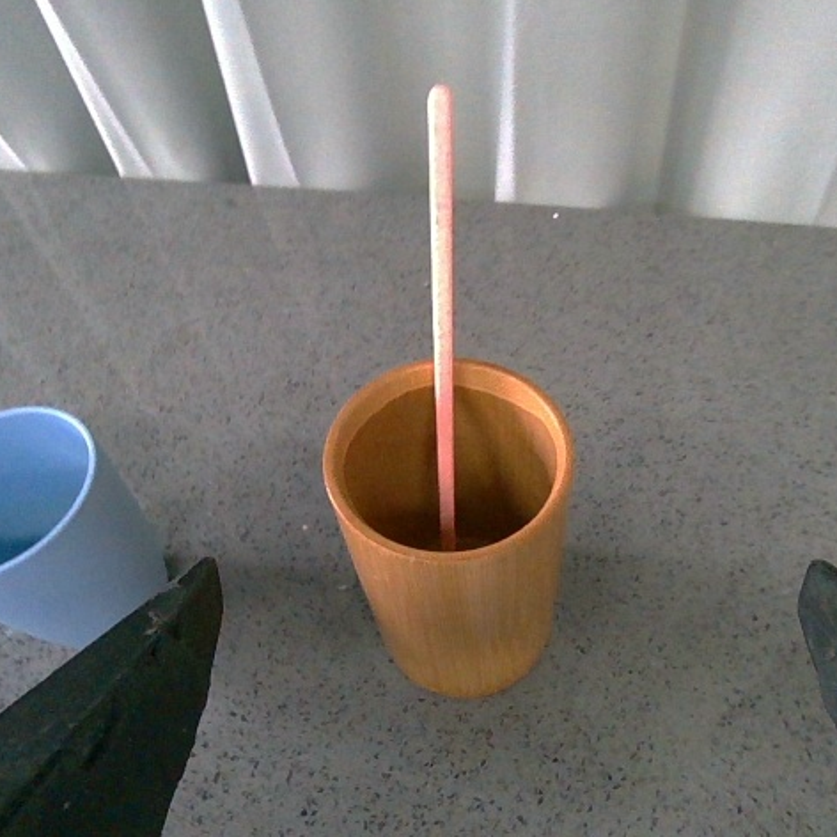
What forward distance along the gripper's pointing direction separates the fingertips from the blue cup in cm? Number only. 17.4
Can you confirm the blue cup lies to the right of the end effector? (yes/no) No
